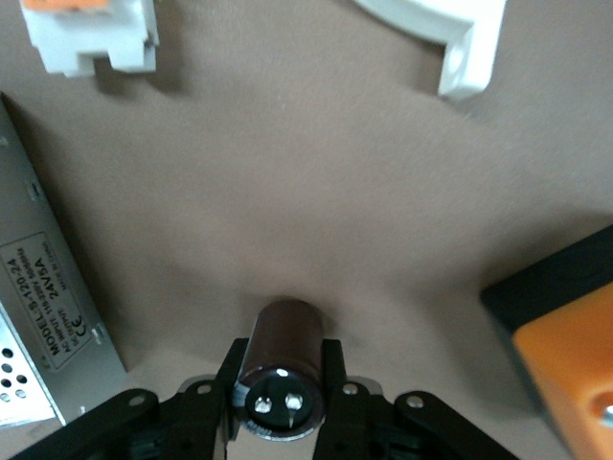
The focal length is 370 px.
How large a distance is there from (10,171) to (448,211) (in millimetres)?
161

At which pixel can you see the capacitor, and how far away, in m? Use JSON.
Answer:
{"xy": [281, 380], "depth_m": 0.117}

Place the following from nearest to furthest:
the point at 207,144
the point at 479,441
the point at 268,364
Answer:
1. the point at 479,441
2. the point at 268,364
3. the point at 207,144

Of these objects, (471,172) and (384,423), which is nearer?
(384,423)

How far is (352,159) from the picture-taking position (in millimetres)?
139

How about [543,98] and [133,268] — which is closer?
[543,98]

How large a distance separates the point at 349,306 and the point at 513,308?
0.062 metres

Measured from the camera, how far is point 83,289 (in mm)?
151

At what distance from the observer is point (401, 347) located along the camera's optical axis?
16.0cm

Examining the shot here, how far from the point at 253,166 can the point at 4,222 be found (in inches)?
3.35

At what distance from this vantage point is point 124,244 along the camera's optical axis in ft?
0.489

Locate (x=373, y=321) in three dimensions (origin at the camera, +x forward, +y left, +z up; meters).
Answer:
(0.157, -0.027, -0.037)

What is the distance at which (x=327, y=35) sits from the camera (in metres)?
0.128

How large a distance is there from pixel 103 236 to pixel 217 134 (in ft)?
0.205

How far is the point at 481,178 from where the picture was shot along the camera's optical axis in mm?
140

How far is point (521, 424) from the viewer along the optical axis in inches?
6.69

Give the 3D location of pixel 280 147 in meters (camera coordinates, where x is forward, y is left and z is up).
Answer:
(0.138, 0.011, 0.032)

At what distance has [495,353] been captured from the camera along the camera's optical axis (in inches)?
6.30
